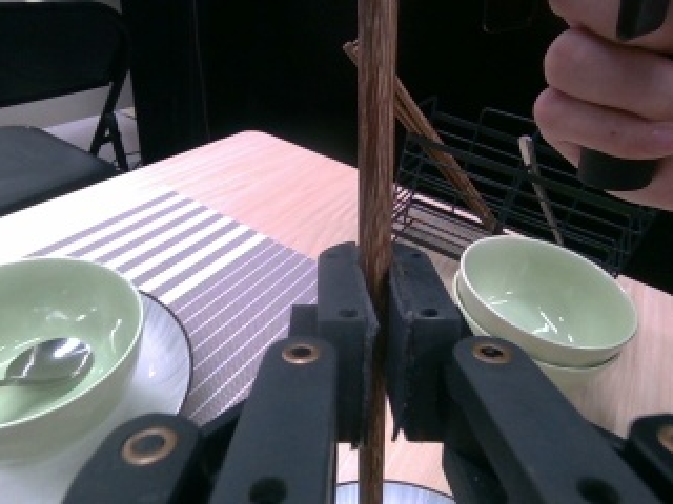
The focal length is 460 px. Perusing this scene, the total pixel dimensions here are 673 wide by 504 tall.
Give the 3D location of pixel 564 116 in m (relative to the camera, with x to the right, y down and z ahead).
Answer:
(0.074, -0.044, 0.150)

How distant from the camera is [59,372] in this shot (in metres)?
0.261

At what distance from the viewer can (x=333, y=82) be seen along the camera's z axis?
1.270 meters

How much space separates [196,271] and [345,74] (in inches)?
38.60

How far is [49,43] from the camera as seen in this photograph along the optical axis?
2.489 feet

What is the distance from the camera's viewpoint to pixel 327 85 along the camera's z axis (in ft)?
4.213

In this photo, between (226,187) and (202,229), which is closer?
(202,229)

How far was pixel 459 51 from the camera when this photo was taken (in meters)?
1.008

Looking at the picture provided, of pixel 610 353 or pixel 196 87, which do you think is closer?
pixel 610 353

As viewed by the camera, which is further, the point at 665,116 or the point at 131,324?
the point at 131,324

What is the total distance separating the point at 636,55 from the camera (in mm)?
130

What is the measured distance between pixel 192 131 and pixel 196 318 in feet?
4.431

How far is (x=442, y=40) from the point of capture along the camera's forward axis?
1018mm

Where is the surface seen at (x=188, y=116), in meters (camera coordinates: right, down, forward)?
(-0.502, -0.458, 1.527)

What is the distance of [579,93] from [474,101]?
981 millimetres

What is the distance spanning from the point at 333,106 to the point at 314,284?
991 millimetres

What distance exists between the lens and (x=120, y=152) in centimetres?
103.5
